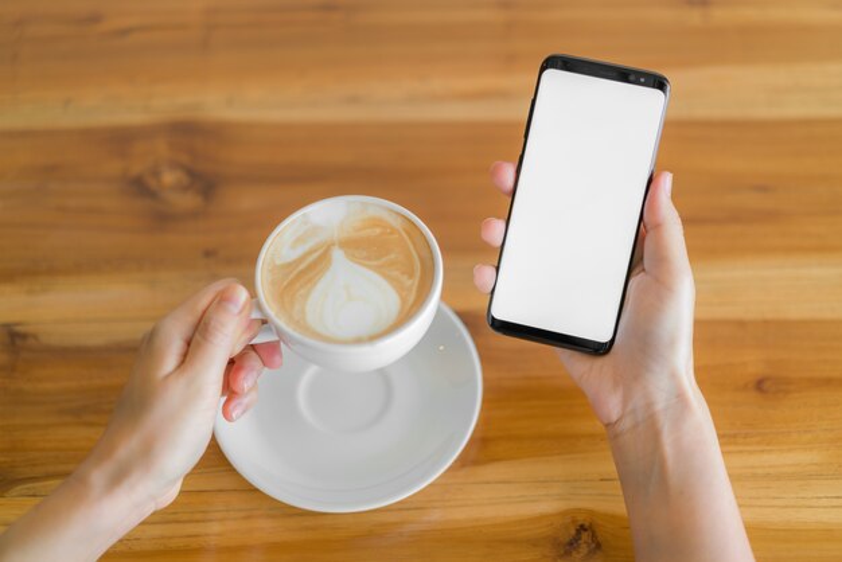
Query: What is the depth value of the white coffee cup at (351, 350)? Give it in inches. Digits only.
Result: 23.6
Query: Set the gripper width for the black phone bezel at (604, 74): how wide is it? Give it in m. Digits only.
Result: 0.070
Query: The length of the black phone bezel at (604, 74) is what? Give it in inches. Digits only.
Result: 6.1
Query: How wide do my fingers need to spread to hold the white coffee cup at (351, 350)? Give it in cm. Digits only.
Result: 9.6
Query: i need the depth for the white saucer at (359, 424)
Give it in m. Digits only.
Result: 0.675
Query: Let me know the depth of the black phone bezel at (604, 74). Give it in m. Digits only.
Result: 0.671
